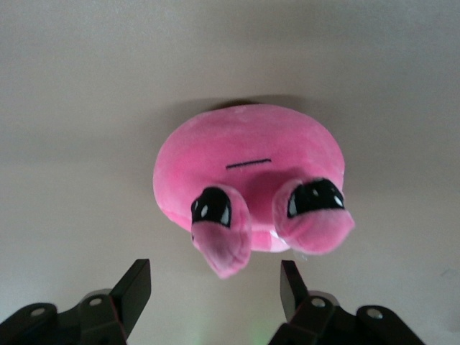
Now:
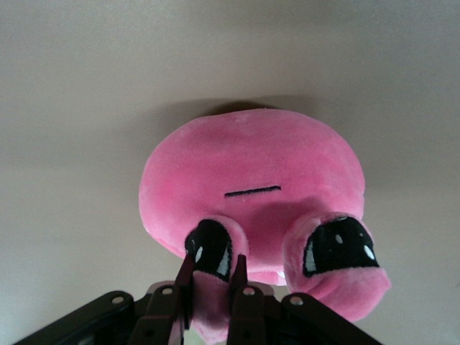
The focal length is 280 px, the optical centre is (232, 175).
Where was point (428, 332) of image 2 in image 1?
[419, 323]
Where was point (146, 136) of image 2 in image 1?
[158, 131]
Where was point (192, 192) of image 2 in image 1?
[198, 168]
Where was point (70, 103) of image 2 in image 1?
[95, 102]
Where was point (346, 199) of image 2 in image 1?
[325, 171]
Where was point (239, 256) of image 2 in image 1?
[237, 210]
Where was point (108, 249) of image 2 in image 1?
[121, 236]
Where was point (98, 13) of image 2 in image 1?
[122, 27]
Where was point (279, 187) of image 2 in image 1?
[270, 160]
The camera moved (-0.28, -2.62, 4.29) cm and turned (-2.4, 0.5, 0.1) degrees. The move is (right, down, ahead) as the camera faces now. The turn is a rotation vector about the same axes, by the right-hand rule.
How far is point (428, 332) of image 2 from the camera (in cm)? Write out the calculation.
Same point in image 1: (419, 323)
Lens distortion: small
With the camera's turn undone = (419, 323) rotated by (2.4, -0.5, -0.1) degrees = (412, 307)
Disparity in y = 307 - 332 = -25 px
Pixels from centre = 307 - 175 = 132 px
Depth = (focal length * move down - pixels from centre * move ahead) / disparity = (280 * (-2.62) - 132 * 4.29) / (-25) = (-733.6 - 566.28) / (-25) = -1299.88 / (-25) = 52.0 cm
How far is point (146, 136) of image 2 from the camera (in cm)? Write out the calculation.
Same point in image 1: (158, 131)
Lens distortion: small
With the camera's turn undone = (158, 131) rotated by (2.4, -0.5, -0.1) degrees = (155, 119)
Disparity in y = 119 - 136 = -17 px
Pixels from centre = 119 - 175 = -56 px
Depth = (focal length * move down - pixels from centre * move ahead) / disparity = (280 * (-2.62) - (-56) * 4.29) / (-17) = (-733.6 - (-240.24)) / (-17) = -493.36 / (-17) = 29.0 cm
